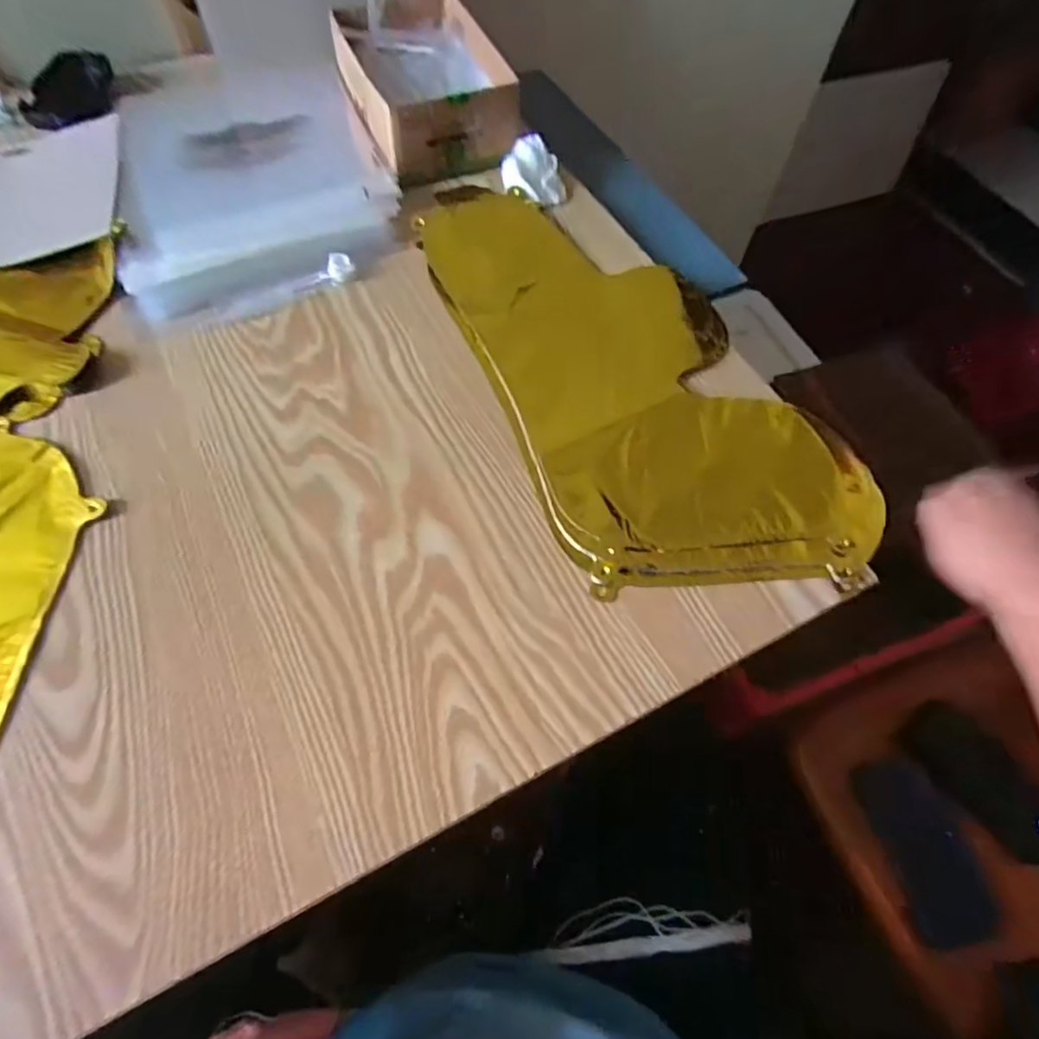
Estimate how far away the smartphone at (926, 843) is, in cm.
59.2
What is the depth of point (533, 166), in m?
0.551
